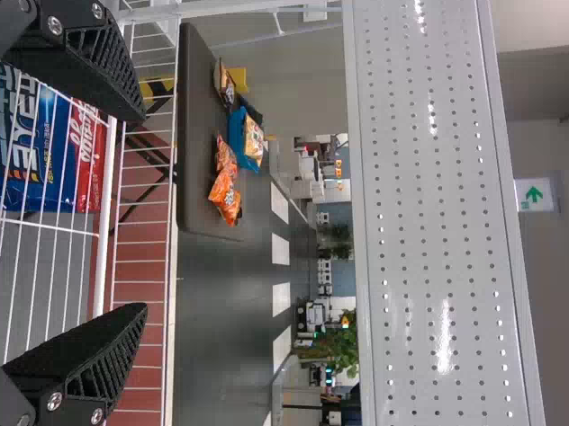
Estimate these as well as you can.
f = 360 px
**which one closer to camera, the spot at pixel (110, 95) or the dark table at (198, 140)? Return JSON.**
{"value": "spot at pixel (110, 95)"}

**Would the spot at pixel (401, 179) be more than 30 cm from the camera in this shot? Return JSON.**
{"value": true}

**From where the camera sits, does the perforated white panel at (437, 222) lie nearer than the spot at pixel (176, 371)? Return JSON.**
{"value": true}

